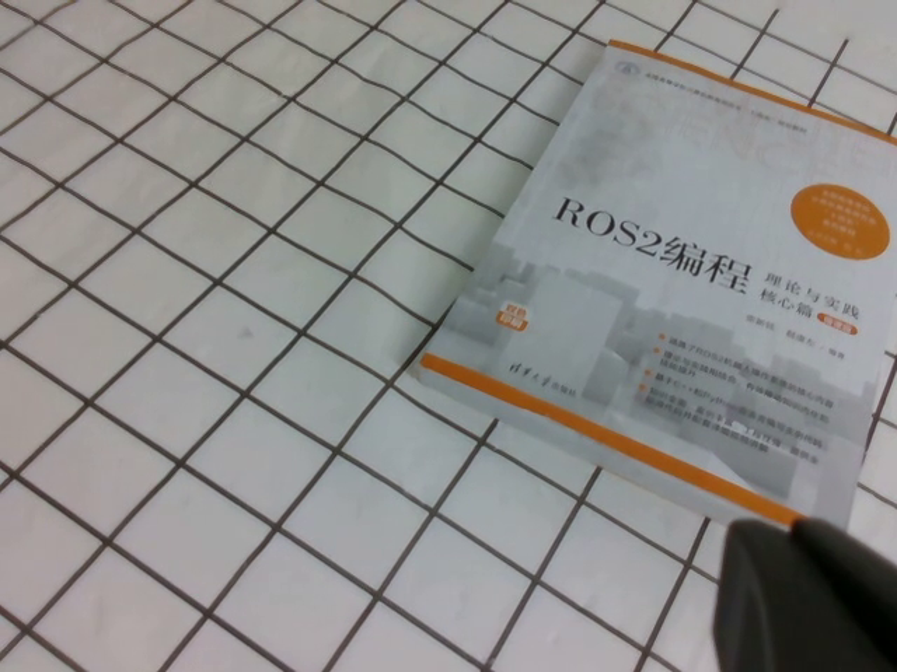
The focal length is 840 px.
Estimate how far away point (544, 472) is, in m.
0.36
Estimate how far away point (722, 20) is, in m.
0.55
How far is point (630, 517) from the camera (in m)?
0.35
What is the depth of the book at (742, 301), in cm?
39.4
